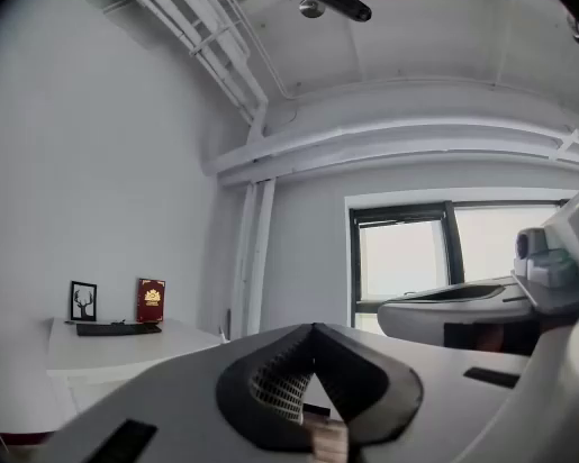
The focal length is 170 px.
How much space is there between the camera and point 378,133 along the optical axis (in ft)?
3.22

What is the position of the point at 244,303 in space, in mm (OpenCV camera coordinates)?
(-352, 552, 1231)

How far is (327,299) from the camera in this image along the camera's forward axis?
1.17 m

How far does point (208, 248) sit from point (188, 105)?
1.30 metres

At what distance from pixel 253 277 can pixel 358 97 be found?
1.95 m

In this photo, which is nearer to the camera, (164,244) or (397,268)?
(164,244)

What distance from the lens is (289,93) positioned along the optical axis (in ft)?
5.49

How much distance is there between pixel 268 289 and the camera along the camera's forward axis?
1.41 m

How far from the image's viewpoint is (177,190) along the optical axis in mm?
1190

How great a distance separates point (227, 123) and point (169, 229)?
1.31m

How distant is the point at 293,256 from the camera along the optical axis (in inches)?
54.43

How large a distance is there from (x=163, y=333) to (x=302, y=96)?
7.744ft

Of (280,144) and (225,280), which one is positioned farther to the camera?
(225,280)

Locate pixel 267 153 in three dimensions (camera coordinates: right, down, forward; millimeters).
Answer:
(-169, -566, 1175)

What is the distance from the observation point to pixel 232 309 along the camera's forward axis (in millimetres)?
1241

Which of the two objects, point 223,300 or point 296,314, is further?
point 223,300

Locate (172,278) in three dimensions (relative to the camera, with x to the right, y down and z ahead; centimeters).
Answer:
(-85.4, 32.9, 110.0)

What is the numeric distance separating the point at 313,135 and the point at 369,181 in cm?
61.0

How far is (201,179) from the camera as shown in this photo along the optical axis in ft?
4.61

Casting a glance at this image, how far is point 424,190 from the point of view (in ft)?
3.50

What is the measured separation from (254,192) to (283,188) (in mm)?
294
